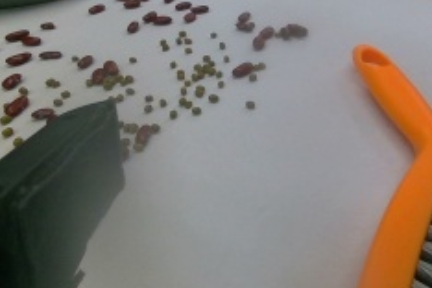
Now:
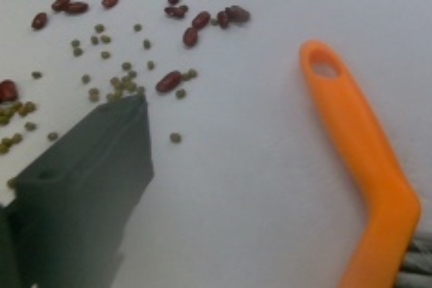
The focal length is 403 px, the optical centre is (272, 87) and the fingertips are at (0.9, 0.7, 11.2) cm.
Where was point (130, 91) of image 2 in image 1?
[209, 75]
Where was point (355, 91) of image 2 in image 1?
[402, 76]
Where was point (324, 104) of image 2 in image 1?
[375, 83]
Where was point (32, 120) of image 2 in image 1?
[131, 87]
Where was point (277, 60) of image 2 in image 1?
[333, 60]
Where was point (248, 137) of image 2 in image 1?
[311, 108]
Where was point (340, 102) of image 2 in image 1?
[390, 82]
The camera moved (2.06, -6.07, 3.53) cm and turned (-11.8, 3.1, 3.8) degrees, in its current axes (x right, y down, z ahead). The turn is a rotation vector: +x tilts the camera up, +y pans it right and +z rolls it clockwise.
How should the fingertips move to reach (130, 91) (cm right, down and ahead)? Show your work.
Same point in image 1: (209, 75)
Lens distortion: small
Corrected for the turn = (209, 75) rotated by (11.8, -3.1, -3.8) degrees = (181, -5)
Shift in y = -5 - 91 = -96 px
Pixels from centre = -5 - 87 = -92 px
Depth = (focal length * move down - pixels from centre * move ahead) / shift = (403 * (-6.07) - (-92) * 3.53) / (-96) = (-2446.21 - (-324.76)) / (-96) = -2121.45 / (-96) = 22.1 cm
Right of the camera = (x - centre x) * depth / focal length = (130 - 272) * 22.1 / 403 = -7.8 cm
Down from the camera = (y - centre y) * depth / focal length = (91 - 87) * 22.1 / 403 = 0.2 cm
Offset = (right, down, depth) - fingertips = (-7.8, 0.2, 22.1) - (0.9, 0.7, 11.2) = (-8.7, -0.5, 10.9) cm
Between the fingers? no
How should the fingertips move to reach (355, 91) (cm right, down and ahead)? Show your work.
Same point in image 1: (402, 76)
Lens distortion: small
Corrected for the turn = (402, 76) rotated by (11.8, -3.1, -3.8) degrees = (378, -16)
Shift in y = -16 - 91 = -107 px
Pixels from centre = -16 - 87 = -103 px
Depth = (focal length * move down - pixels from centre * move ahead) / shift = (403 * (-6.07) - (-103) * 3.53) / (-107) = (-2446.21 - (-363.59)) / (-107) = -2082.62 / (-107) = 19.5 cm
Right of the camera = (x - centre x) * depth / focal length = (355 - 272) * 19.5 / 403 = 4.0 cm
Down from the camera = (y - centre y) * depth / focal length = (91 - 87) * 19.5 / 403 = 0.2 cm
Offset = (right, down, depth) - fingertips = (4.0, 0.2, 19.5) - (0.9, 0.7, 11.2) = (3.1, -0.5, 8.3) cm
Between the fingers? no
